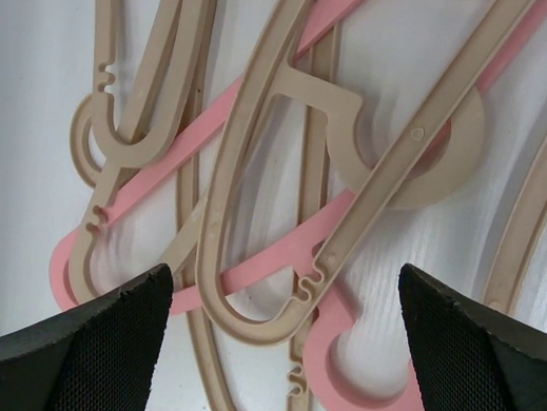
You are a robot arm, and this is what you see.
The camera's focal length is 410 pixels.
Tell me the distance from the viewpoint to point 108,181. -> Approx. 0.312 meters.
Figure out whether point 92,213 or point 167,296 is nearer the camera. -> Point 167,296.
Work out how far point 58,34 is from point 108,181. -> Approx. 0.143 meters.
Point 111,391 further away than point 58,34? -> No.
Distance of point 80,133 from the lens? -> Approx. 0.347 meters.
What's the camera's distance to point 175,376? -> Approx. 0.320 meters.
Please determine how far apart point 111,391 and point 167,296 are. -> Approx. 0.047 meters.
